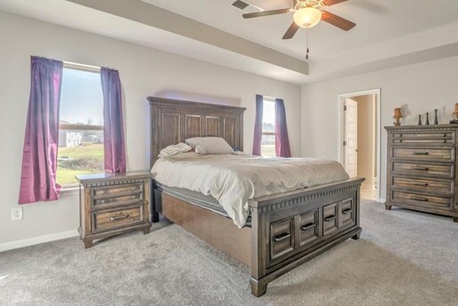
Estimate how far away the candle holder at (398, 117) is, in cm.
443.4
